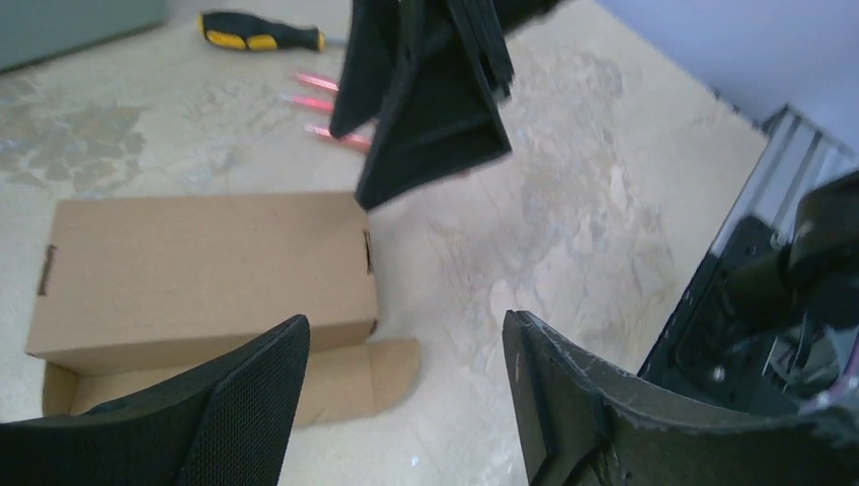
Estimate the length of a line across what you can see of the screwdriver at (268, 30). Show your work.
Real span ~ 9.8 cm
Edges: (200, 30), (320, 31)
Apparent span = sqrt((320 - 200)**2 + (31 - 30)**2) = 120 px
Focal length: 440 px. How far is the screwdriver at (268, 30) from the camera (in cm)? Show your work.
Depth = focal length * real span / apparent span = 440 * 9.8 / 120 = 35.9 cm
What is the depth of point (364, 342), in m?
0.307
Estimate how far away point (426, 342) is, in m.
0.321
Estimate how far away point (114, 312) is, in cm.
23.5
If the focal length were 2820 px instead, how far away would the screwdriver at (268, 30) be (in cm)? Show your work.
Depth = focal length * real span / apparent span = 2820 * 9.8 / 120 = 230.3 cm
